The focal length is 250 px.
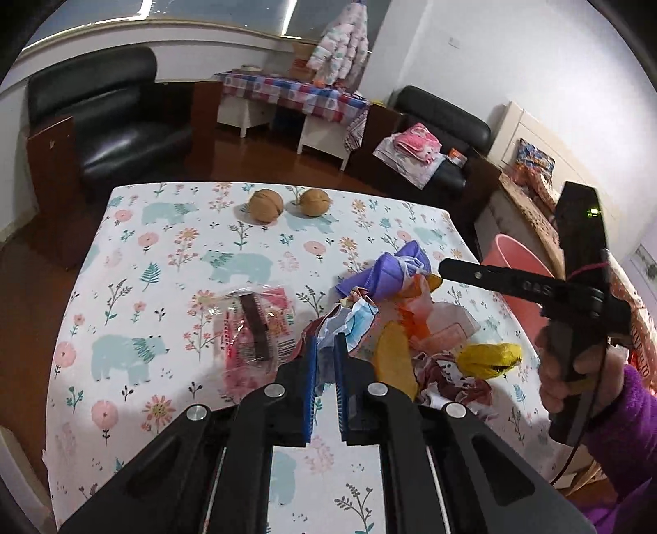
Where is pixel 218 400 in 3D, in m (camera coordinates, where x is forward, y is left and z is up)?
(0.137, 0.068, -0.077)

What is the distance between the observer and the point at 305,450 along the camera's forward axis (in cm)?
13.0

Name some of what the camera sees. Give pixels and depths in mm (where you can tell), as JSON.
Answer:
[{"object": "clear red-printed wrapper", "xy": [255, 329]}, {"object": "crumpled purple mask", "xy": [386, 273], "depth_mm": 189}, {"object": "checked side table", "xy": [296, 95], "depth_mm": 1355}, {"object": "floral tablecloth", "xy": [173, 263], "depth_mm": 196}, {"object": "yellow wrapper", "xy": [491, 360], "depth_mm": 195}, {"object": "crumpled blue face mask", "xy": [353, 325]}]

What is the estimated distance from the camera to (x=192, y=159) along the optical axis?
3.169 ft

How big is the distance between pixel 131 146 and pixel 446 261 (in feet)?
3.524

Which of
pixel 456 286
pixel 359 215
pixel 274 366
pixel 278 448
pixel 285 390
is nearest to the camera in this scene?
pixel 285 390

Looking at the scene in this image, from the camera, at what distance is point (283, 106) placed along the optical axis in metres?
1.445

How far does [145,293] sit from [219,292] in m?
0.065

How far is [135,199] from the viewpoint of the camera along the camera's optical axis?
0.226 meters

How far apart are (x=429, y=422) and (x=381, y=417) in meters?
0.017

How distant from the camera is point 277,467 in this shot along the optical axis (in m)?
0.118

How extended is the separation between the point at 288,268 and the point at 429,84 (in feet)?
7.288

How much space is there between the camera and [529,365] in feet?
0.740

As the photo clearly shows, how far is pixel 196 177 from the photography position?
107.3cm

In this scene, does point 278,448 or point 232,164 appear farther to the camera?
point 232,164

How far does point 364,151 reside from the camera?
1.463m

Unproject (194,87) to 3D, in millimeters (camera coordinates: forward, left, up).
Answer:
(704, 536, 776)

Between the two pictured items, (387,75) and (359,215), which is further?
(387,75)
